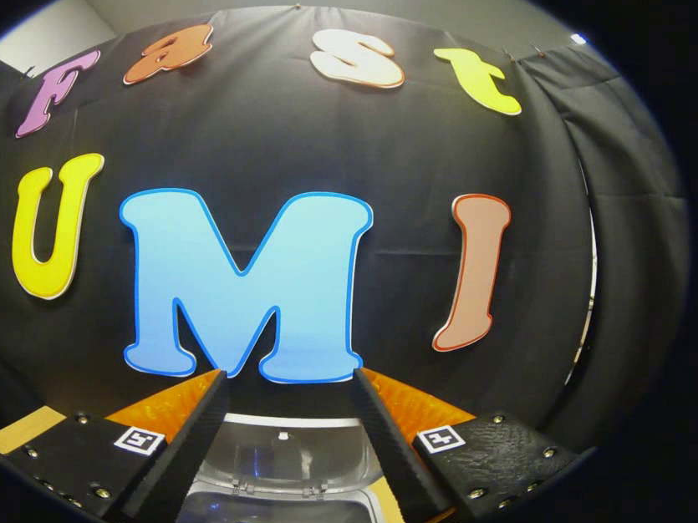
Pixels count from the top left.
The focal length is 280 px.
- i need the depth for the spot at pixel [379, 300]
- 35.6 centimeters from the camera.
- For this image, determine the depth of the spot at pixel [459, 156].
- It's about 39.5 centimeters away.
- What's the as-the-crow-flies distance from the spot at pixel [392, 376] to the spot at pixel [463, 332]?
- Roughly 14.3 centimeters.
